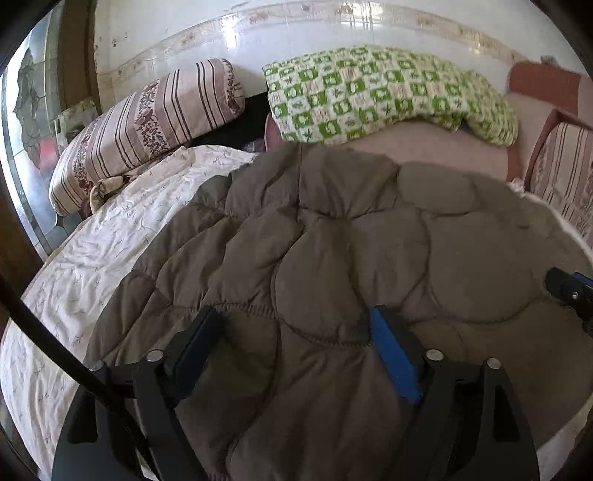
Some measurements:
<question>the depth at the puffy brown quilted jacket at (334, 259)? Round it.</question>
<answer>Along the camera's viewing axis, the puffy brown quilted jacket at (334, 259) is 14 centimeters out.</answer>
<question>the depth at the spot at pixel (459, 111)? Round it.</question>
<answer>Along the camera's viewing axis, the spot at pixel (459, 111) is 34 centimeters out.</answer>
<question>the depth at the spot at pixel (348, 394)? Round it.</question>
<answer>Along the camera's viewing axis, the spot at pixel (348, 394) is 8 centimeters out.</answer>
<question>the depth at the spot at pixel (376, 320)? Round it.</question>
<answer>Along the camera's viewing axis, the spot at pixel (376, 320) is 10 centimeters out.</answer>
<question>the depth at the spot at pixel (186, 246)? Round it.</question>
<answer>Along the camera's viewing axis, the spot at pixel (186, 246) is 17 centimeters out.</answer>
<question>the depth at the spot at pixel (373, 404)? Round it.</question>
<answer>Along the camera's viewing axis, the spot at pixel (373, 404) is 7 centimeters out.</answer>
